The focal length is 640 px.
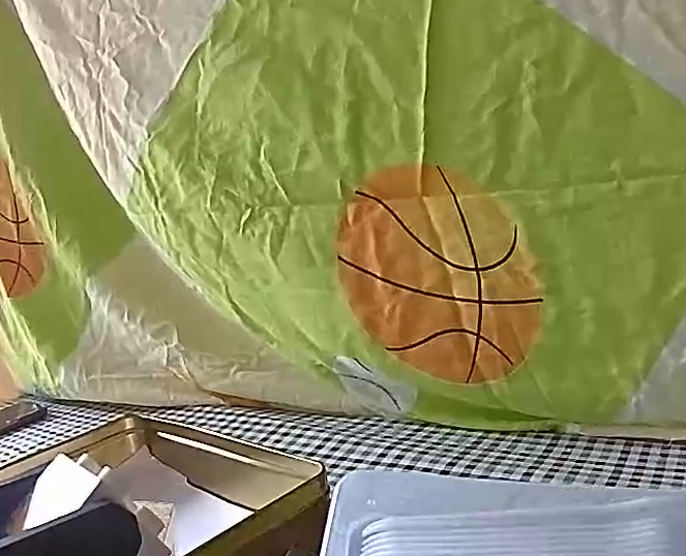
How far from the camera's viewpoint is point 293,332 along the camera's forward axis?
52.7 centimetres

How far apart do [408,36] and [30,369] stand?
0.546m

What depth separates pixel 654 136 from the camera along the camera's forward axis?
0.376m

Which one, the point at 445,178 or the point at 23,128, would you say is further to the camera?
the point at 23,128

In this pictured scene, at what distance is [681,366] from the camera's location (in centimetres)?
38.3

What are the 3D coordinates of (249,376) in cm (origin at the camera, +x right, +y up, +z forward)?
(-8.7, -8.7, 57.7)

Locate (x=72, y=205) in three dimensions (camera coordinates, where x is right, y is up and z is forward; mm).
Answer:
(-289, 85, 629)

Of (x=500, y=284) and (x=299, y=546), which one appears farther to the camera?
(x=500, y=284)

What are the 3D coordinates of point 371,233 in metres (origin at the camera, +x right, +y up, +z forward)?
(0.021, 0.033, 0.471)

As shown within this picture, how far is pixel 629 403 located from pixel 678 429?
0.043m

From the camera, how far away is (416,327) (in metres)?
0.462

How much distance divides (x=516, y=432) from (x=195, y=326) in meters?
0.309

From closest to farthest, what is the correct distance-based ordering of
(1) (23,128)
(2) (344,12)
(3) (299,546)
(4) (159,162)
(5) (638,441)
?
(3) (299,546) → (5) (638,441) → (2) (344,12) → (4) (159,162) → (1) (23,128)

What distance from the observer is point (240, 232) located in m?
0.525

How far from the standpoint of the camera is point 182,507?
38.2cm

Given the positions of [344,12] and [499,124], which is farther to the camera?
[344,12]

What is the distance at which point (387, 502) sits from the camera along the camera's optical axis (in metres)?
0.115

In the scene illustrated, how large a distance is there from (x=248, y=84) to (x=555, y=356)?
322 mm

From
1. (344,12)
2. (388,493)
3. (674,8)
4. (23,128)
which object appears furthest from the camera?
(23,128)

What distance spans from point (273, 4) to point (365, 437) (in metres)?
0.358

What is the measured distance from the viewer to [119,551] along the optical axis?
13.9 cm

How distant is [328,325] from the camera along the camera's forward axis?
0.500m

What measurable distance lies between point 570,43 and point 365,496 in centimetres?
37.2
